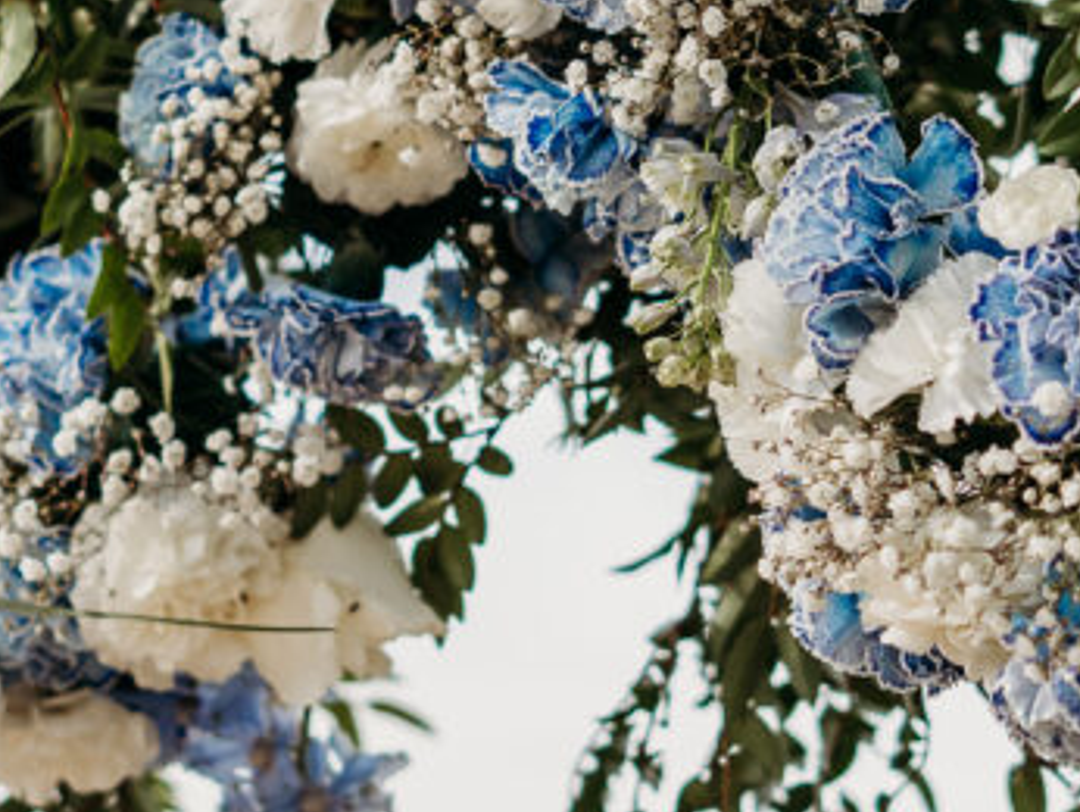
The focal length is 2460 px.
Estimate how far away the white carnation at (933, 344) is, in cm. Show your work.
Endpoints: (939, 263), (939, 438)
Physical size ≈ 6.2 cm
Apparent size = 438 - 263 = 175 px
Distance from the camera = focal length × physical size / apparent size = 2460 × 6.2 / 175 = 87.2 cm
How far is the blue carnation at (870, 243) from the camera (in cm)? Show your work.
Endpoints: (787, 297), (965, 131)
Physical size ≈ 8.9 cm
Apparent size = √((965 - 787)² + (297 - 131)²) = 243 px
Distance from the camera = focal length × physical size / apparent size = 2460 × 8.9 / 243 = 90.1 cm
